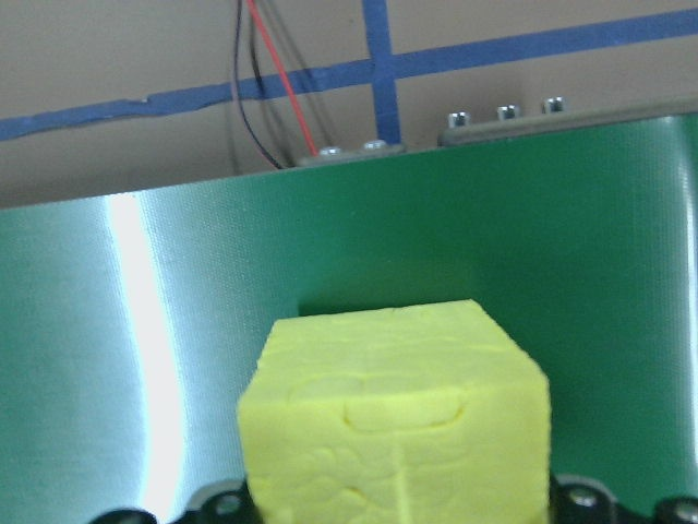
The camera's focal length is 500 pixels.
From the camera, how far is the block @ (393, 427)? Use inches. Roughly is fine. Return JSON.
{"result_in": 4}
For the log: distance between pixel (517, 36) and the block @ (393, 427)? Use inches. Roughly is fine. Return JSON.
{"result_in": 7}
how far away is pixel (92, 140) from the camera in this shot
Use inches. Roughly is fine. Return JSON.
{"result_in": 9}
